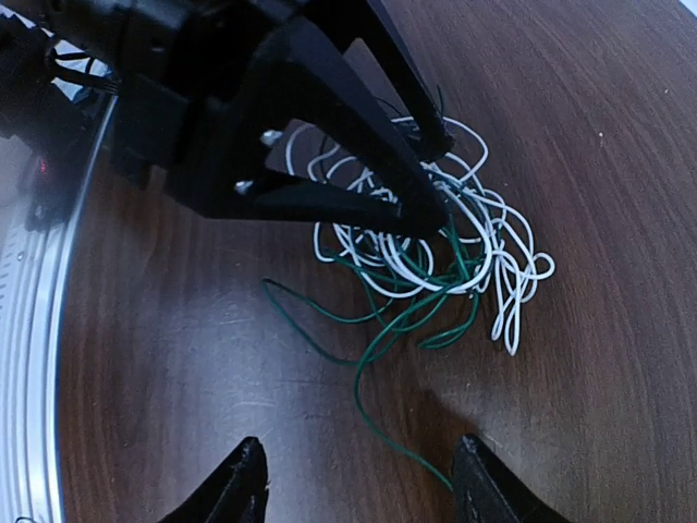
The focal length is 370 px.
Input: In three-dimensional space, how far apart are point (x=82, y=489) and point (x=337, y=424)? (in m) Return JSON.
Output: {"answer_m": 0.189}
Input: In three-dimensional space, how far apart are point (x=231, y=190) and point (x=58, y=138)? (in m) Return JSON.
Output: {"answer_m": 0.299}
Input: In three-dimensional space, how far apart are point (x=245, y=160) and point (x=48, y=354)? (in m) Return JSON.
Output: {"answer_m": 0.254}
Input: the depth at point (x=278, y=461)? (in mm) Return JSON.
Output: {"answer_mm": 165}
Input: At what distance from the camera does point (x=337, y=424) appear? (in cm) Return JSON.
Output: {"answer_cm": 16.9}
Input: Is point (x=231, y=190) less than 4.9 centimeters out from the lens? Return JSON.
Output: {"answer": false}
